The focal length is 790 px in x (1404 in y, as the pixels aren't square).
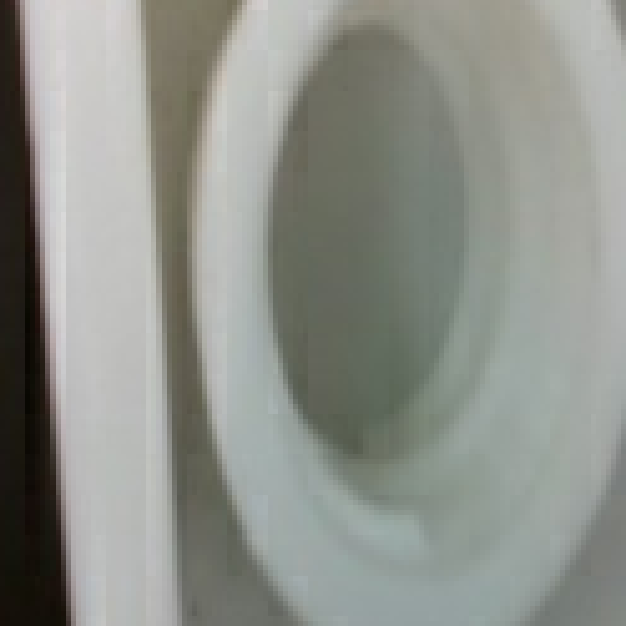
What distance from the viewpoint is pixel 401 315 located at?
83 mm

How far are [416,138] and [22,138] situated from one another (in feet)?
0.125

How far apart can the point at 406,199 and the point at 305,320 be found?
0.013 m

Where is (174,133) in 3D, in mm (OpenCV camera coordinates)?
(-13, -10, 80)

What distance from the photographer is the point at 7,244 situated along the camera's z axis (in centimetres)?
8.0

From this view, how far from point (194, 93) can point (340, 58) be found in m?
0.014

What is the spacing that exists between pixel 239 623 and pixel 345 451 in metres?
0.015

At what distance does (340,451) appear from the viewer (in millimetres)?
84

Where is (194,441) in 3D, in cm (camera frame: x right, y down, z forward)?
(-1.2, 0.7, 8.2)

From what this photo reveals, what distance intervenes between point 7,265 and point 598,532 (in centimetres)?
6.5

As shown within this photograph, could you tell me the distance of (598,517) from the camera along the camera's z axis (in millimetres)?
89

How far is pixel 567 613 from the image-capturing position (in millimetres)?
90

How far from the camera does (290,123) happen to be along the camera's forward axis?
80 millimetres

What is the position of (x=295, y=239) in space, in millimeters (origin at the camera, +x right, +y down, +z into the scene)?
(-2, -4, 81)

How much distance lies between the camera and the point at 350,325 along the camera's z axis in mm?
83

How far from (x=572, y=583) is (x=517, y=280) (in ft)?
0.073

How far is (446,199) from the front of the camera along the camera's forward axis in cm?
8.3

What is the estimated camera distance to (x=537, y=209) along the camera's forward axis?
80 mm
